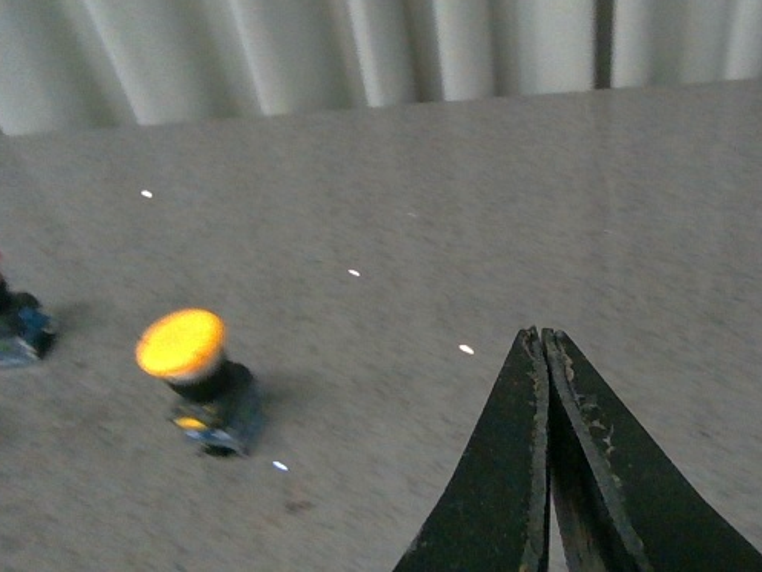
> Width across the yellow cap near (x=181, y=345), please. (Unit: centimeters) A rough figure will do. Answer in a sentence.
A grasp on the yellow cap near (x=181, y=345) requires a jaw opening of about 4cm.
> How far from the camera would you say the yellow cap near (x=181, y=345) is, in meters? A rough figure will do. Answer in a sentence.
The camera is separated from the yellow cap near (x=181, y=345) by 0.28m.
